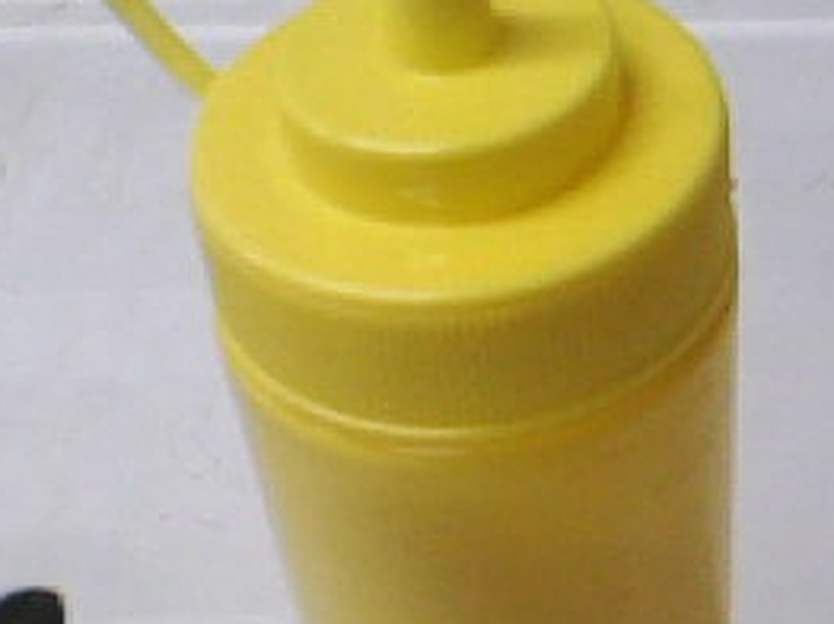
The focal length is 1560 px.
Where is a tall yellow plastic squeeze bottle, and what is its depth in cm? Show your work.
Pixel: (472, 463)
Opposite edges: (210, 275), (696, 43)
Apparent size = sqrt((696 - 210)**2 + (275 - 43)**2) = 539 px
Physical size ~ 6.0 cm
Depth = focal length * physical size / apparent size = 1560 * 6.0 / 539 = 17.4 cm
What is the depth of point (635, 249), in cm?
15.8
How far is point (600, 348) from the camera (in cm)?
16.2
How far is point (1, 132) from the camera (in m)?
0.445
